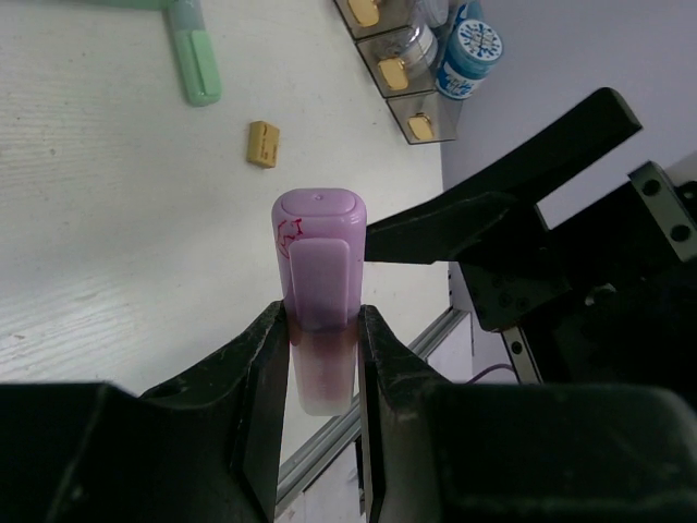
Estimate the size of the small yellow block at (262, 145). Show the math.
Physical span ~ 3.5 cm
Edge pixels: (261, 166), (265, 122)
Apparent span = sqrt((265 - 261)**2 + (166 - 122)**2) = 44 px
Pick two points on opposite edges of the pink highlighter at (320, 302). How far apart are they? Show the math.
Physical span ~ 2.2 cm
Edge pixels: (284, 302), (359, 302)
Apparent span = 359 - 284 = 75 px
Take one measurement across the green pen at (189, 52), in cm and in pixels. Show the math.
Physical span ~ 2.3 cm
Edge pixels: (178, 55), (212, 47)
Apparent span = sqrt((212 - 178)**2 + (55 - 47)**2) = 35 px
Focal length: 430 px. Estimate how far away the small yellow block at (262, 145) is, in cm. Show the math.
Depth = focal length * physical span / apparent span = 430 * 3.5 / 44 = 34.2 cm
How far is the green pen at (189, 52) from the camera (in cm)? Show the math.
Depth = focal length * physical span / apparent span = 430 * 2.3 / 35 = 28.3 cm
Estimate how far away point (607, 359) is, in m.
0.16
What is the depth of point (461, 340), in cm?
77.1
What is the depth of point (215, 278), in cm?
32.2
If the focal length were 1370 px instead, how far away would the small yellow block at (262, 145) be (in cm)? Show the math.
Depth = focal length * physical span / apparent span = 1370 * 3.5 / 44 = 109.0 cm
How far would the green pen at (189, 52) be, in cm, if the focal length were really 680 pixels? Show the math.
Depth = focal length * physical span / apparent span = 680 * 2.3 / 35 = 44.7 cm
